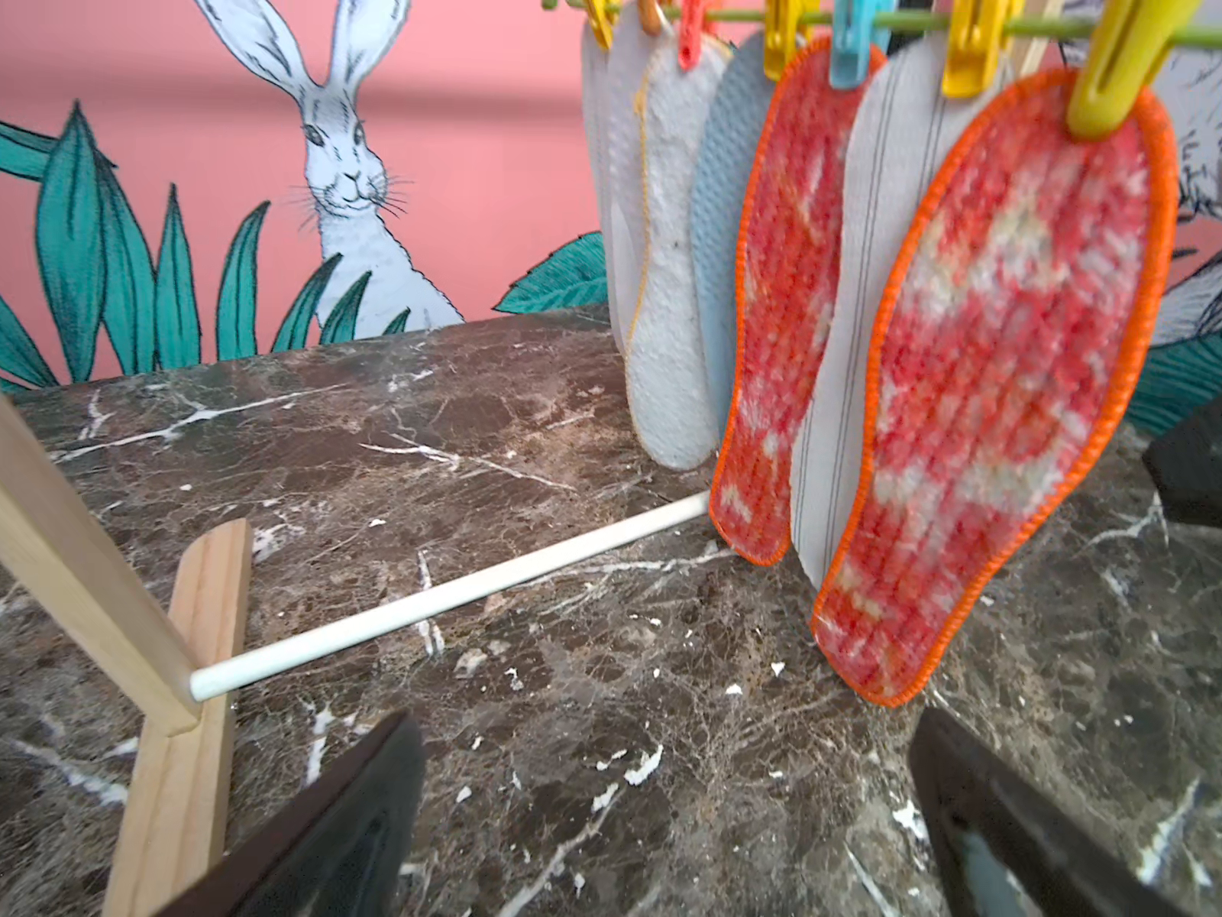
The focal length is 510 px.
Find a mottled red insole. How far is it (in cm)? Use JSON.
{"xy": [1012, 332], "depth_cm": 15.8}
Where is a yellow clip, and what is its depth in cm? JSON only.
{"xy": [1129, 40], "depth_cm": 12.2}
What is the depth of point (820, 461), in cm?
23.2
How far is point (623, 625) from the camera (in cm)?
29.1
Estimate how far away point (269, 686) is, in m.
0.252
